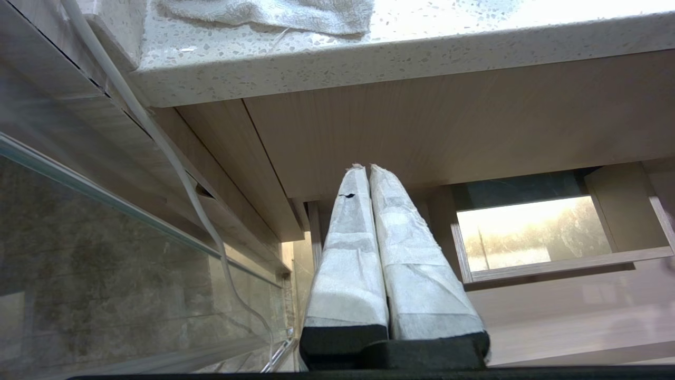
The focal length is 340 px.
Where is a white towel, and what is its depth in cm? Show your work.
Position in the image: (327, 16)
Edge pixels: (184, 17), (370, 17)
Span in pixels = 370 - 184 = 186 px
Real span ~ 12.1 cm
Depth = focal length * real span / span in pixels = 340 * 12.1 / 186 = 22.1 cm
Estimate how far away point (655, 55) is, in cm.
29.5
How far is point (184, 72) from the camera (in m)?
0.219
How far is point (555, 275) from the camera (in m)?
0.713
